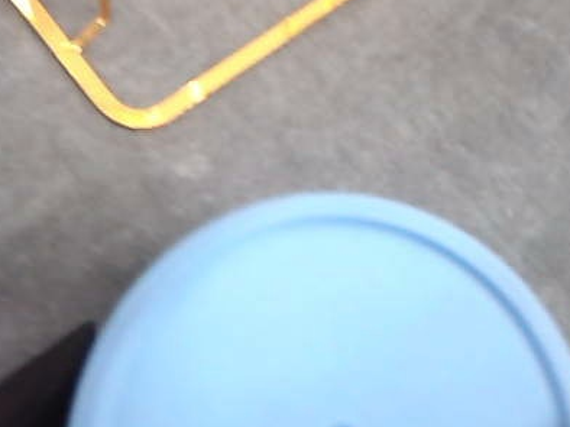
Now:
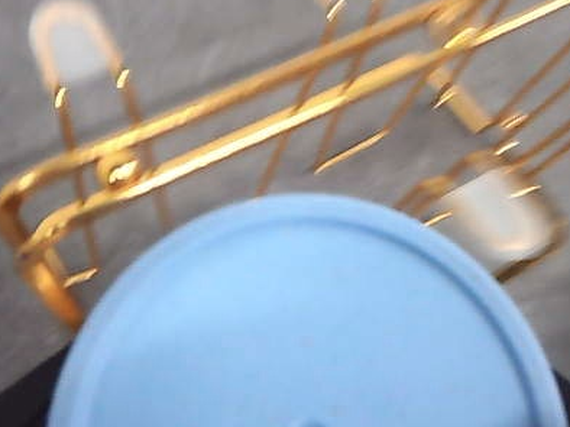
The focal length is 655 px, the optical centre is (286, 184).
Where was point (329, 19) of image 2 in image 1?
out of view
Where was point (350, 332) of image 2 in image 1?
moved
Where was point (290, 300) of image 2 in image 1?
moved
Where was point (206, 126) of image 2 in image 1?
out of view
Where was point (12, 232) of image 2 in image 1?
moved
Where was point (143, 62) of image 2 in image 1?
out of view
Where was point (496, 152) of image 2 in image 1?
out of view
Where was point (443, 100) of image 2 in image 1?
out of view
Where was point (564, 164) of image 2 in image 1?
out of view
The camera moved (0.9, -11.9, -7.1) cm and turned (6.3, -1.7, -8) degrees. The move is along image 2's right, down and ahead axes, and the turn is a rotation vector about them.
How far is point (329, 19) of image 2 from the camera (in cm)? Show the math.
Same point in image 1: out of view, so can't triangulate
Estimated depth ~ 36.8 cm
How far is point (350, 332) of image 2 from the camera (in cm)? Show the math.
Same point in image 1: it moved, so can't triangulate
Estimated depth ~ 7.7 cm
